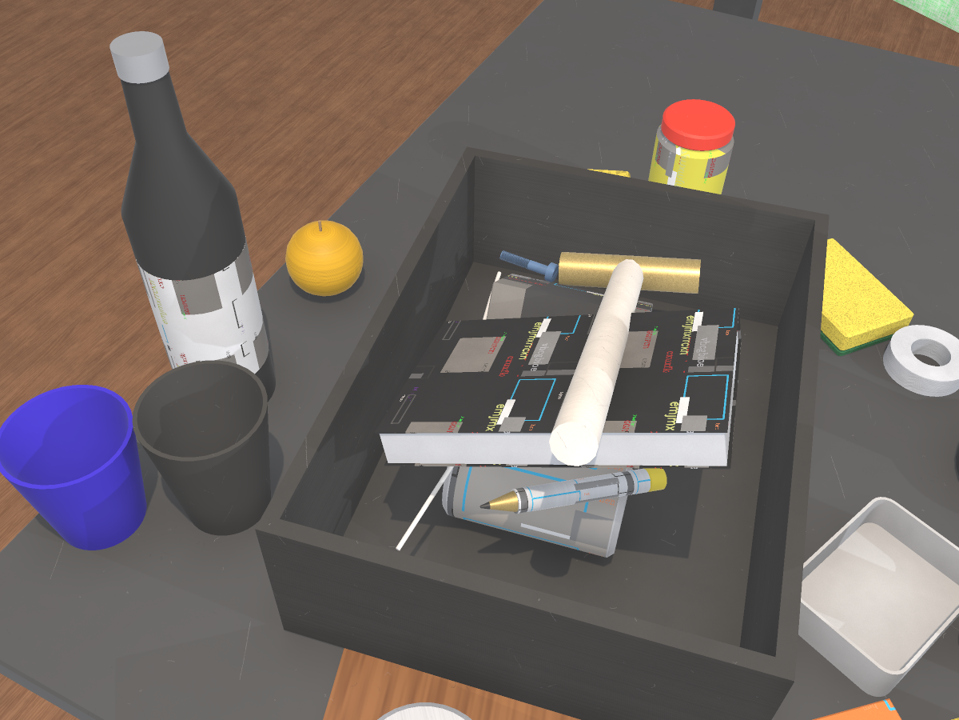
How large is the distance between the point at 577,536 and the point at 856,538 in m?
0.212

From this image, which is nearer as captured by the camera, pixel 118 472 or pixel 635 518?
pixel 118 472

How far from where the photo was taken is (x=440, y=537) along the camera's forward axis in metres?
0.663

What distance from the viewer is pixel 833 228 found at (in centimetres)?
91.8

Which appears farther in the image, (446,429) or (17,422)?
(17,422)

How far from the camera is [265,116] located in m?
2.402

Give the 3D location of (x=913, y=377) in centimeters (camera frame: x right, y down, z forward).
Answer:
(35.5, 1.4, 76.3)

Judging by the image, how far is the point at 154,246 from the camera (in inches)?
23.93

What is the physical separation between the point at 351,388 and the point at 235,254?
130mm

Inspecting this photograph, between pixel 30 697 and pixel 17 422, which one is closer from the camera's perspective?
pixel 17 422

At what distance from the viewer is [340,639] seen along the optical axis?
23.61 inches

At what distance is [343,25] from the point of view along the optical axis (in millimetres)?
2743

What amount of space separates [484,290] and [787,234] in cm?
26.3

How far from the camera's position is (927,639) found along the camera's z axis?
2.021 feet

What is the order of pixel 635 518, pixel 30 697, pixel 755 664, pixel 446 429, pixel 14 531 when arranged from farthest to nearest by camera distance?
pixel 14 531, pixel 30 697, pixel 635 518, pixel 446 429, pixel 755 664

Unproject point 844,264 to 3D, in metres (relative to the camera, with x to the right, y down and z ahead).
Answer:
(0.330, -0.086, 0.842)

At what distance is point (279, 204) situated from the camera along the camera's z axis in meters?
2.150

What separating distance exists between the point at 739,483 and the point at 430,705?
0.292 m

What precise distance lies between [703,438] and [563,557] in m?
0.185

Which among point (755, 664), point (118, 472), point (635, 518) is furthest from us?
point (635, 518)

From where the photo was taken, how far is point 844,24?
2795mm

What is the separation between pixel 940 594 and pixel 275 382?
51.9 cm

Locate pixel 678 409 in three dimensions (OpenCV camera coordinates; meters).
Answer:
(0.113, 0.028, 0.527)
